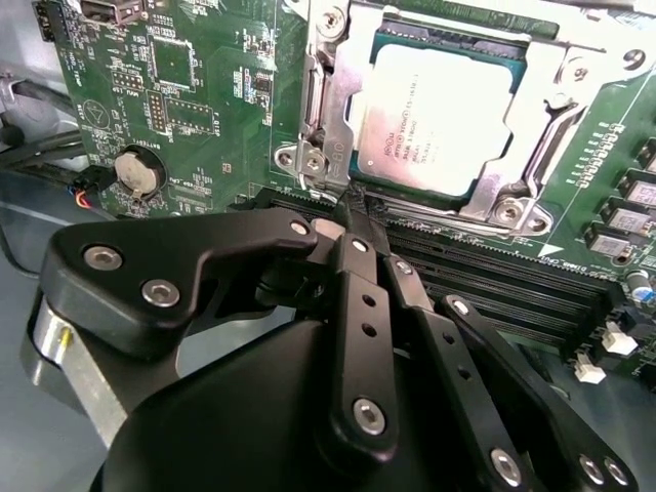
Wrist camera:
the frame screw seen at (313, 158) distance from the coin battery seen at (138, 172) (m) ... 0.080
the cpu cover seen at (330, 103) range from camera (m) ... 0.131
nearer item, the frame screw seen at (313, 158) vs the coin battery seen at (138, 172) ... frame screw
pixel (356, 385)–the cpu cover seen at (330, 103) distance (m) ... 0.094
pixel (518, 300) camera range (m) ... 0.162
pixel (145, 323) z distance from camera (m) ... 0.065
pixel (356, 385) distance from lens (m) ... 0.066
